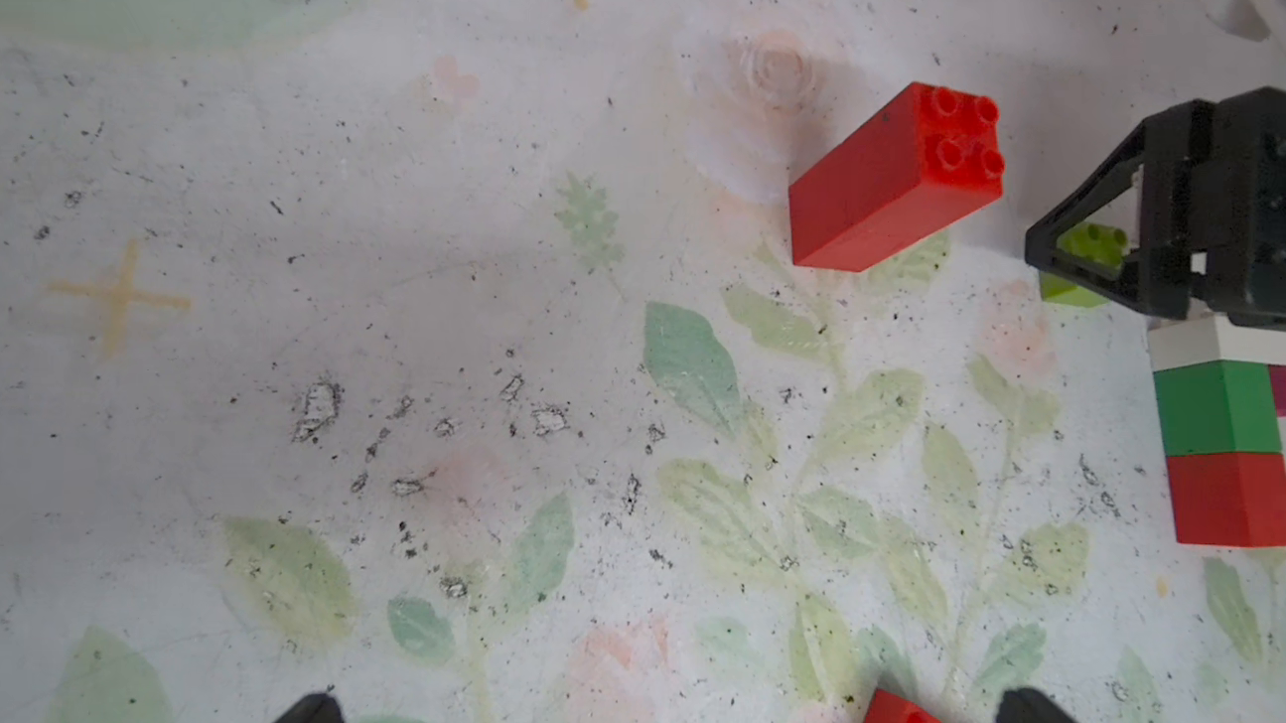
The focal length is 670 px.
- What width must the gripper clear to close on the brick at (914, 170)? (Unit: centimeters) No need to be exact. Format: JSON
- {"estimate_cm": 4}
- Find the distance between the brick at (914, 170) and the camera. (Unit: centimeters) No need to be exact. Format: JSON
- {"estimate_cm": 20}
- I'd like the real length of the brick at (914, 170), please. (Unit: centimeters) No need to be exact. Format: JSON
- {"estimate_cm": 8}
